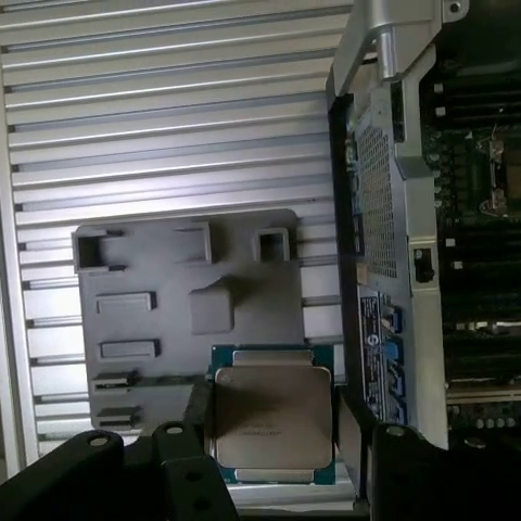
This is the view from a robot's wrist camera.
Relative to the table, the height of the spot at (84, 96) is zero millimetres.
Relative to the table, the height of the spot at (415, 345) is one hundred sixty-four millimetres.
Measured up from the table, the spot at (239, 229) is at zero millimetres.
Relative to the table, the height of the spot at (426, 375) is one hundred sixty-four millimetres.
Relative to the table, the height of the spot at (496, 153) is fifteen millimetres.
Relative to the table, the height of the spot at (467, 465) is three hundred fifteen millimetres.
